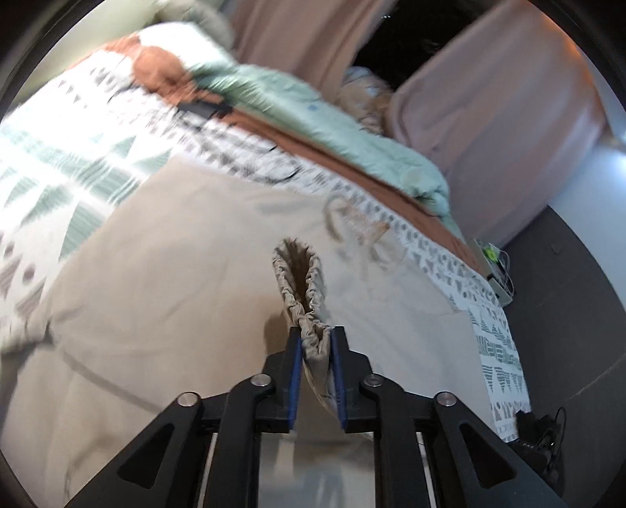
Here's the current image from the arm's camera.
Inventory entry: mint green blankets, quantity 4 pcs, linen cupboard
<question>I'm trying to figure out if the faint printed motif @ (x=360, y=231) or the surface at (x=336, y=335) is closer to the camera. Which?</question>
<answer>surface at (x=336, y=335)</answer>
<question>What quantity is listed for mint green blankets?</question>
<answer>4 pcs</answer>
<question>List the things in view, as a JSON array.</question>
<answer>["black gripper", "beige fabric item", "patterned bedding", "mint green blanket", "rust-coloured cloth", "pink curtains", "dark floor"]</answer>
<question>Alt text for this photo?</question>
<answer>A black gripper holds a gathered piece of beige fabric over a bed with patterned bedding.</answer>
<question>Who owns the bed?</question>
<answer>The photo can't tell me who owns the bed.</answer>
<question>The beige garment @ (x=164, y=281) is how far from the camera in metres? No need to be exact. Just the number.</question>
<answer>0.19</answer>
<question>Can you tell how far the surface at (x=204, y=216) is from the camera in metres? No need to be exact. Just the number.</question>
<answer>0.26</answer>
